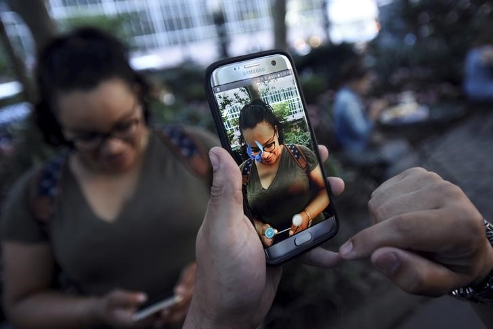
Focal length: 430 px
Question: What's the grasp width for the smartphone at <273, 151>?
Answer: 6 cm

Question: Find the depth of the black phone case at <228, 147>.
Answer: 30 cm

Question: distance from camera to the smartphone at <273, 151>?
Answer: 31 cm

